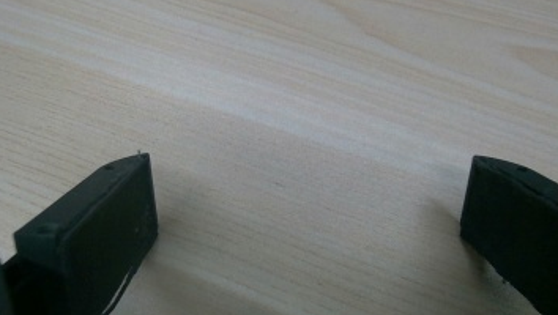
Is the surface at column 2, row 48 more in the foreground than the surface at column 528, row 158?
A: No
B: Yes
A
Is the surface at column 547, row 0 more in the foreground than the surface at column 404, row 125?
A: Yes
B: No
B
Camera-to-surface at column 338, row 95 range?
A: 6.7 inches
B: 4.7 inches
B
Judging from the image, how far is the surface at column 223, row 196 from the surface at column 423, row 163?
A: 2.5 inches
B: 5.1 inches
A
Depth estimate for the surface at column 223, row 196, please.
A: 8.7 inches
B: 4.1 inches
B
